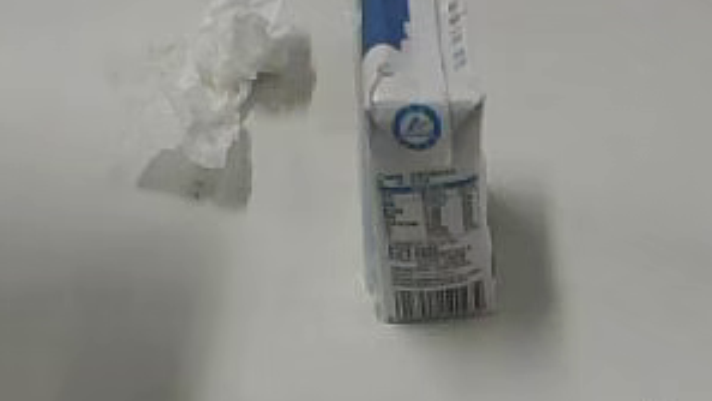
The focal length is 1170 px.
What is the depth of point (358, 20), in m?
0.332
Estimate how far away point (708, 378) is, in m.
0.369
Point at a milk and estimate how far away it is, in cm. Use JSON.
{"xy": [427, 164], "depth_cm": 32.0}
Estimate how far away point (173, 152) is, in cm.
43.8
